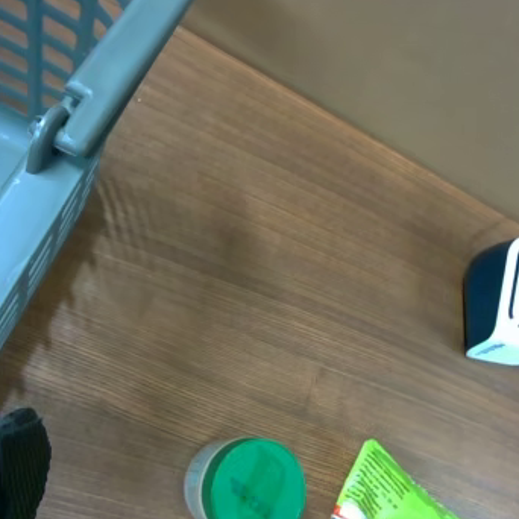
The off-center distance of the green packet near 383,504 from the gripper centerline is 7.5 cm to the right.
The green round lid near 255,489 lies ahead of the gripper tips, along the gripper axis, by 15.1 cm.
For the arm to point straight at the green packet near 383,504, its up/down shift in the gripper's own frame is 29.5 cm down.
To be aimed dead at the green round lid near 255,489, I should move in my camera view down.
